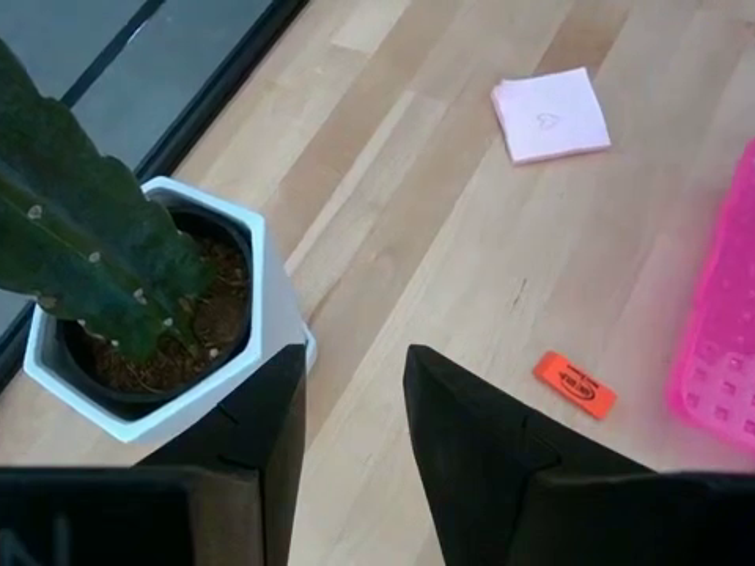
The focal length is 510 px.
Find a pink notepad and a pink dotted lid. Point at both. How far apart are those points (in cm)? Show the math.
Pink notepad: pixel (546, 104), depth: about 42.0 cm
Pink dotted lid: pixel (738, 379), depth: about 31.6 cm
Offset in the image plane: about 22.2 cm
Depth offset = 42.0 - 31.6 = 10.4 cm
Distance = sqrt(offset in the image plane^2 + depth offset^2) = sqrt(22.2^2 + 10.4^2) = 24.5 cm
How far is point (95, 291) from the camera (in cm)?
20.9
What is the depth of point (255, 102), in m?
0.48
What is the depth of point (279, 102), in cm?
48.1
